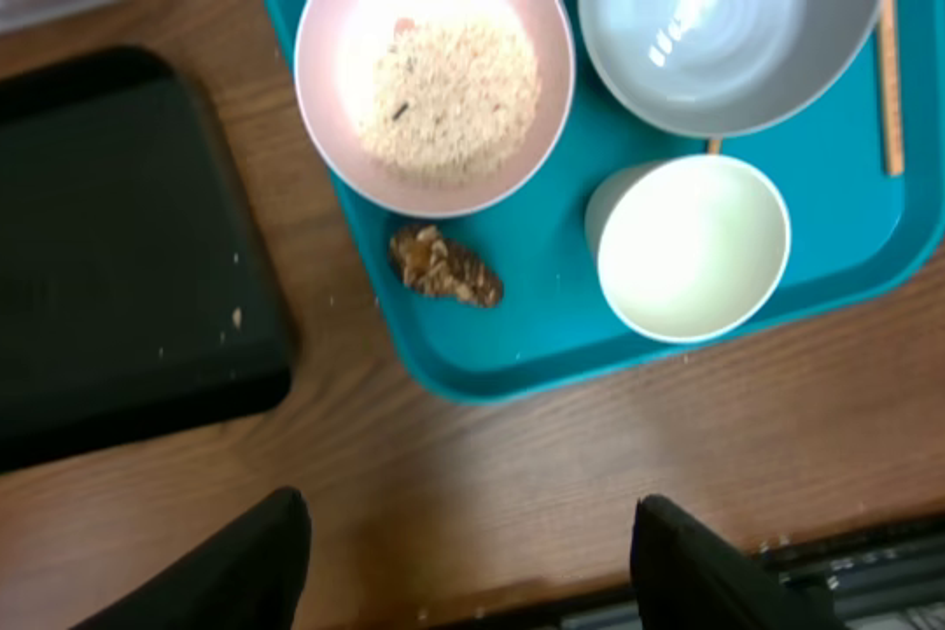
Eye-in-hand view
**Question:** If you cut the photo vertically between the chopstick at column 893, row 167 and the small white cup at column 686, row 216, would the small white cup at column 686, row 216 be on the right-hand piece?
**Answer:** no

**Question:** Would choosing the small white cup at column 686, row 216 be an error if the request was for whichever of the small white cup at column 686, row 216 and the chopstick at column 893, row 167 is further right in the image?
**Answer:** yes

